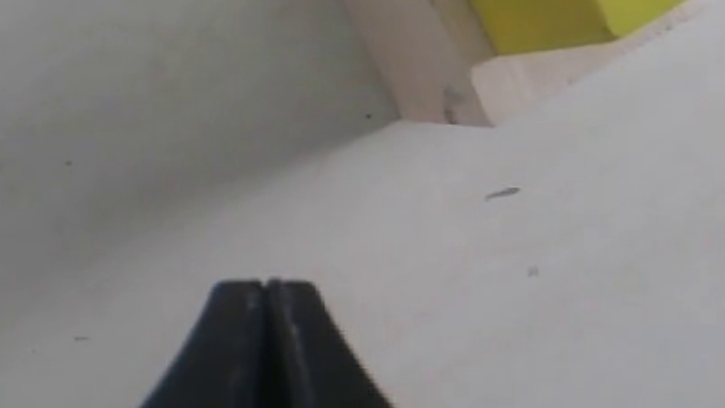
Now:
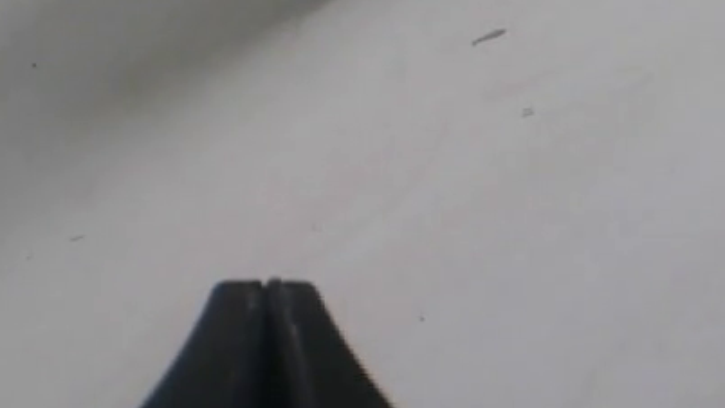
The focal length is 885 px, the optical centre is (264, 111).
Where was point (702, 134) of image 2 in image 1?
[698, 315]
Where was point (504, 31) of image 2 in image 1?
[517, 190]
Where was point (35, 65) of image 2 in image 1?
[68, 164]
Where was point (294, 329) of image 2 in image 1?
on the gripper
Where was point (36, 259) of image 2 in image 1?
[38, 354]
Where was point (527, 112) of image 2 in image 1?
[532, 271]
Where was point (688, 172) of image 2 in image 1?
[681, 351]
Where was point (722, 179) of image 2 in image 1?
[713, 362]
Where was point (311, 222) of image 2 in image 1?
hidden
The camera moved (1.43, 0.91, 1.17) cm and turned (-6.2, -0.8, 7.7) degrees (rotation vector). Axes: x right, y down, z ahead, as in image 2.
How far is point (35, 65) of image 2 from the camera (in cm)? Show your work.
In image 1: (68, 164)
Lens distortion: small
Corrected for the turn = (68, 164) rotated by (6.2, 0.8, -7.7) degrees = (84, 93)
Disparity in x = 84 − 35 = 49 px
Pixels from centre = 84 − 264 = -180 px
Depth = (focal length × move right − pixels from centre × move ahead) / disparity = (885 × 1.43 − (-180) × 1.17) / 49 = (1265.55 − (-210.6)) / 49 = 1476.15 / 49 = 30.1 cm
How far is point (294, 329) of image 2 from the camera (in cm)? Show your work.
In image 1: it moves with the camera, so can't triangulate
Depth by eye ≈ 10.0 cm
